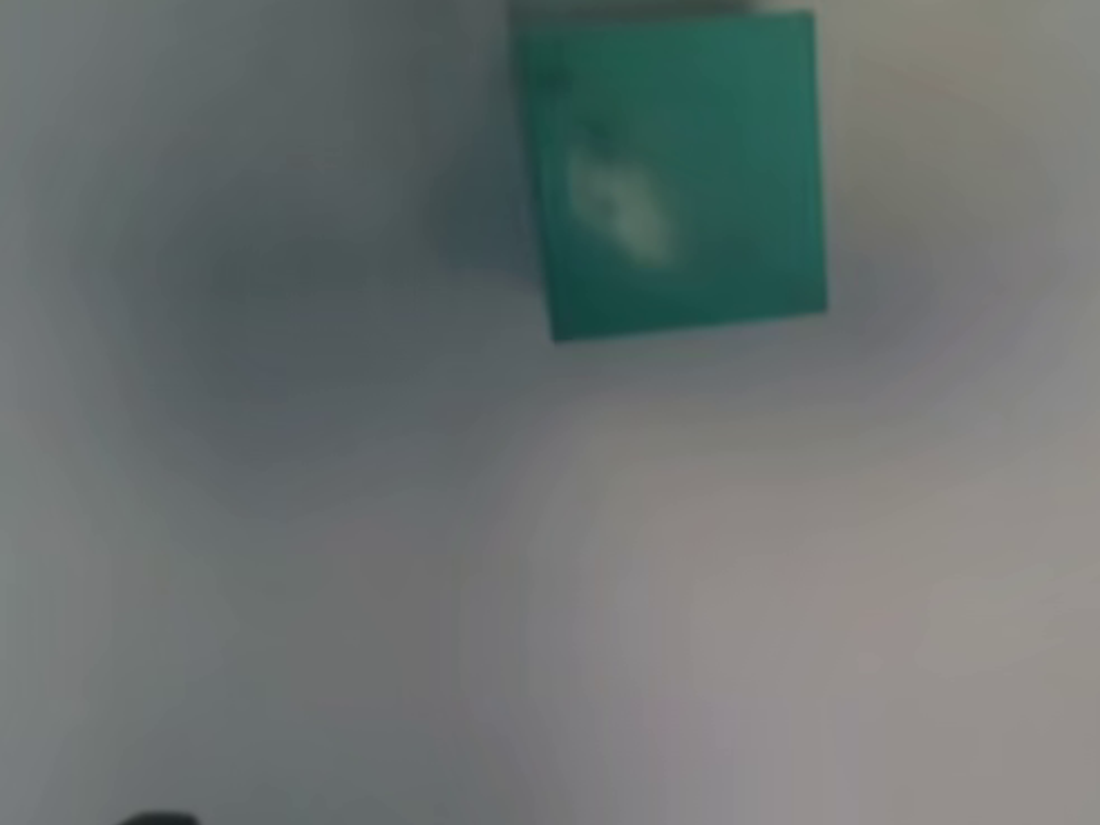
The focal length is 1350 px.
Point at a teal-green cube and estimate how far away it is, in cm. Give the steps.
Pixel: (674, 128)
Edge pixels: (536, 182), (820, 169)
Apparent span = sqrt((820 - 536)^2 + (182 - 169)^2) = 284 px
True span ≈ 3.9 cm
Depth = focal length * true span / apparent span = 1350 * 3.9 / 284 = 18.5 cm
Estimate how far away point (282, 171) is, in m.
0.22
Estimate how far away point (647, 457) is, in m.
0.24
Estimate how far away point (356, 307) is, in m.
0.22
